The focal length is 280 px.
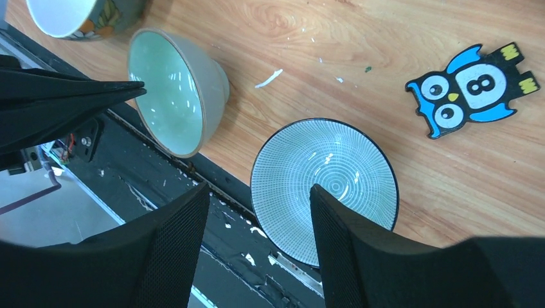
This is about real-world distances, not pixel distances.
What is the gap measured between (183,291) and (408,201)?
195mm

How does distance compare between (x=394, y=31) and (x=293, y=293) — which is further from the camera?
(x=293, y=293)

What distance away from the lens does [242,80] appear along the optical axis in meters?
0.293

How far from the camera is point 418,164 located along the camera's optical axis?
0.225m

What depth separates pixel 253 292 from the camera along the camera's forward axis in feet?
0.986

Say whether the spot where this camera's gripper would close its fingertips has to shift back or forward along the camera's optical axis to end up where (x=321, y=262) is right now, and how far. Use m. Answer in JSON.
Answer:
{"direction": "back", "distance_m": 0.034}

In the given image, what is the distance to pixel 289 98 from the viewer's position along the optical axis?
0.271 meters

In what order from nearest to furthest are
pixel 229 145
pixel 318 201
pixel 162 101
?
pixel 318 201 → pixel 162 101 → pixel 229 145

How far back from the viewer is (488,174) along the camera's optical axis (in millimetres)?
205

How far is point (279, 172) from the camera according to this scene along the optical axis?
23.3 cm

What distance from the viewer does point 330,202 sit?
111 mm

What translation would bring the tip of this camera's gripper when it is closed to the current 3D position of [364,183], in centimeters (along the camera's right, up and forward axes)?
(7.9, -0.5, 6.5)

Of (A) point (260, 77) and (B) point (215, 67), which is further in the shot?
(A) point (260, 77)

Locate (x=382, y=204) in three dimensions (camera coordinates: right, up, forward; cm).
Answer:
(7.9, -3.7, 19.5)

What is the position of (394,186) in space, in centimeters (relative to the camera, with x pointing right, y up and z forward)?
(8.2, -2.2, 18.0)

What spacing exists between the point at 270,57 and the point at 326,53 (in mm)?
57

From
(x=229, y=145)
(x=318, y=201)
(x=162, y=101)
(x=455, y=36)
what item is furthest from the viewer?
(x=229, y=145)

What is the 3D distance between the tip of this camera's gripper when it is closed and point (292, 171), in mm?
91

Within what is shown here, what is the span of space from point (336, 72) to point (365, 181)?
102 millimetres

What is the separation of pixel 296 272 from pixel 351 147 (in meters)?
0.151

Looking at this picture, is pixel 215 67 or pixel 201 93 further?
pixel 215 67

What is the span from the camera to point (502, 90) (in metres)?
0.184

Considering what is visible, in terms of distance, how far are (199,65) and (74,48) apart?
32.6cm

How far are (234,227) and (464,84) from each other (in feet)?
0.823

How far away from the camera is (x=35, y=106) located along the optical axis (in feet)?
0.499

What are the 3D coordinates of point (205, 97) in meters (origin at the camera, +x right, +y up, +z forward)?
(-0.052, 0.044, 0.222)

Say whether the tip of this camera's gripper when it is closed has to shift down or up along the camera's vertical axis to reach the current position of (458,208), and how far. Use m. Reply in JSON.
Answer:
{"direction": "down", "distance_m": 0.024}
